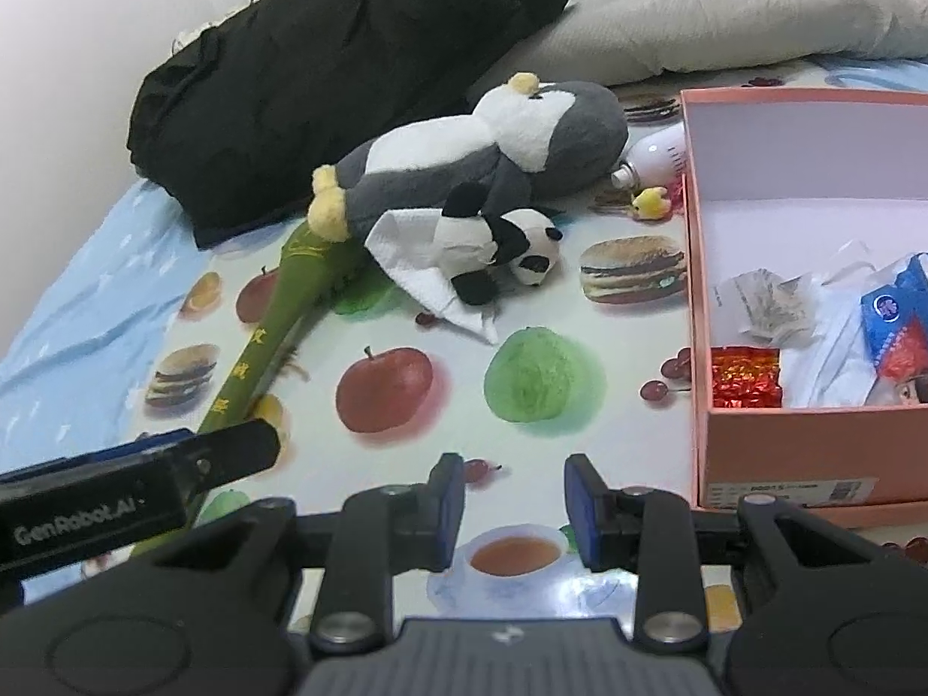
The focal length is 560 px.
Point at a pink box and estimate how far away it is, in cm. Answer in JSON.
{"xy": [792, 171], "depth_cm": 46.6}
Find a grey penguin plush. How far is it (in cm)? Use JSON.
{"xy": [533, 141], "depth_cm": 49.3}
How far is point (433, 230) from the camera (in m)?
0.468
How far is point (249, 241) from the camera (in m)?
0.660
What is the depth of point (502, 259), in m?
0.460
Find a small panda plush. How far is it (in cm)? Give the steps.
Location: (521, 240)
Edge pixels: (435, 226), (544, 277)
Size in pixels = sqrt((544 - 435)^2 + (277 - 226)^2) = 120 px
Real size: about 10.2 cm
Distance from the camera = focal length * real size / size in pixels = 560 * 10.2 / 120 = 47.6 cm
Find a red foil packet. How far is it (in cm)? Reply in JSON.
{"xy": [742, 375], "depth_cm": 34.4}
